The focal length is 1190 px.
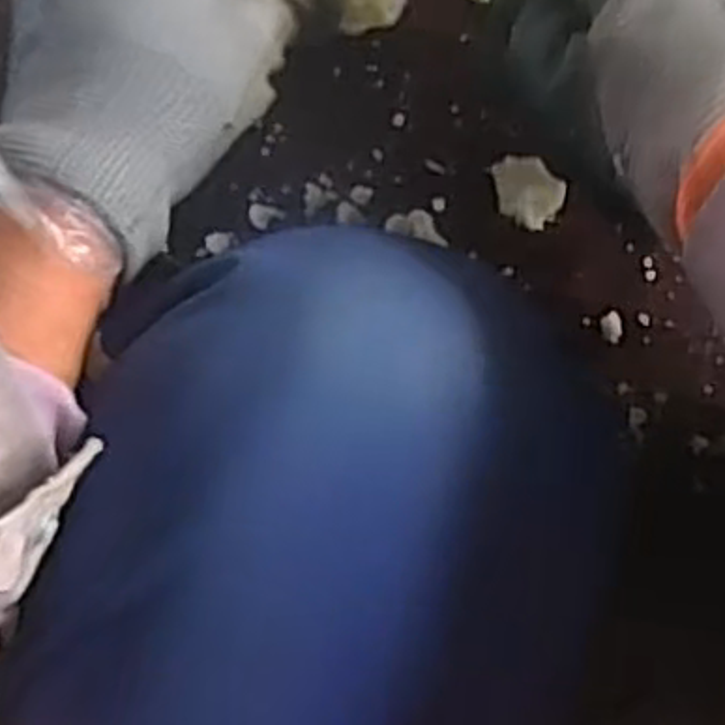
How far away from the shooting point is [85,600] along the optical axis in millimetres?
326

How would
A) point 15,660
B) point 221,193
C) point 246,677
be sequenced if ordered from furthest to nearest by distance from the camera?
point 221,193
point 15,660
point 246,677

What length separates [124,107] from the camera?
32.6 cm

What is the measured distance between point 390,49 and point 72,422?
16.9 centimetres

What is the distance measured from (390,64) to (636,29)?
4.77 inches

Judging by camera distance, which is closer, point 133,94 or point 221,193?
point 133,94

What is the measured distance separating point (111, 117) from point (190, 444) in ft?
0.295

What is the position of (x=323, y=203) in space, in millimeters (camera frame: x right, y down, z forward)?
(-13, -56, 417)

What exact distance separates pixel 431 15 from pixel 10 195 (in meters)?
0.163

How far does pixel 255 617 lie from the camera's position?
30.3cm

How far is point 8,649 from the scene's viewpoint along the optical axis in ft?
1.113

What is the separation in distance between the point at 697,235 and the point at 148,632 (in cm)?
17.1

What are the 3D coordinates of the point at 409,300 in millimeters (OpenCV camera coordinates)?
(12, -16, 310)

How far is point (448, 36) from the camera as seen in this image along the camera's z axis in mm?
407

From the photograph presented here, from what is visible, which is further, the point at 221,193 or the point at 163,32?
the point at 221,193

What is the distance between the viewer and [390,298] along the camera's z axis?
0.309 meters

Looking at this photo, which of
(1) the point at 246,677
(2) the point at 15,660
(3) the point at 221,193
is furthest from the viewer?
(3) the point at 221,193

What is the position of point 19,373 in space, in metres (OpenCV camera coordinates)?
(-0.088, 0.002, 0.322)

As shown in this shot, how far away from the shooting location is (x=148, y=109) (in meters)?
0.327

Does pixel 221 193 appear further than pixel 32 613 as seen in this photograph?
Yes

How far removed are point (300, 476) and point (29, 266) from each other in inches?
3.60

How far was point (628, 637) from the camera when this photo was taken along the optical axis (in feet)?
2.347

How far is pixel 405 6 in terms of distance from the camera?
0.401 m
